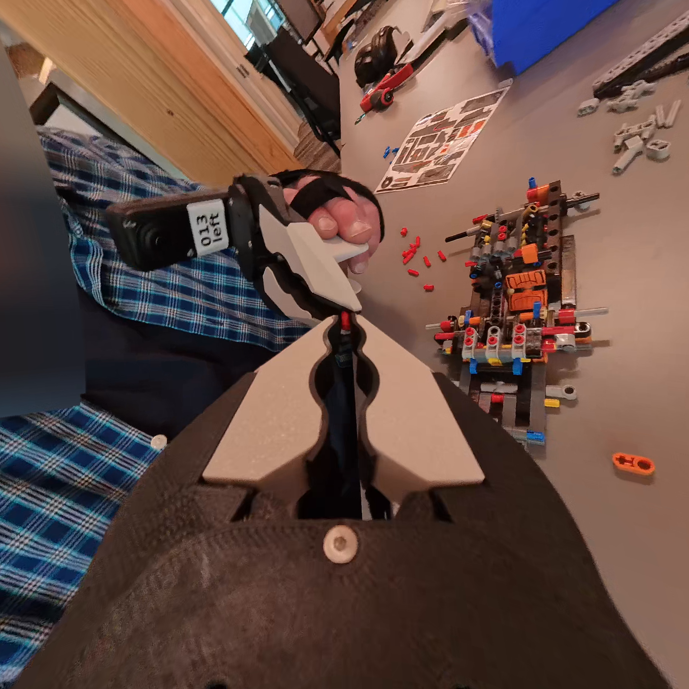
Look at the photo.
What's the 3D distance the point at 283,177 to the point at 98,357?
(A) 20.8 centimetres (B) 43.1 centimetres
(A)
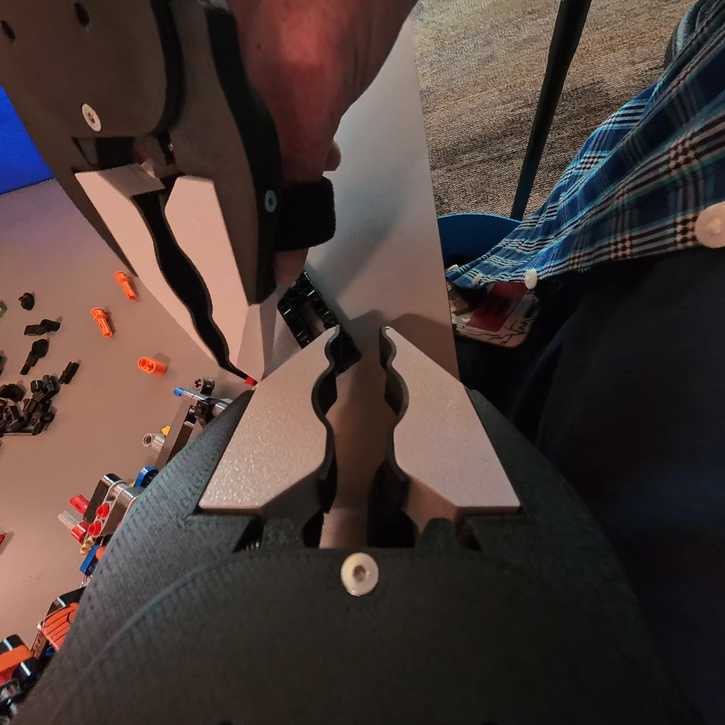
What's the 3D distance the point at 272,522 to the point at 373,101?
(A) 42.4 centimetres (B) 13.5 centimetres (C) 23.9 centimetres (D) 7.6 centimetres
(C)
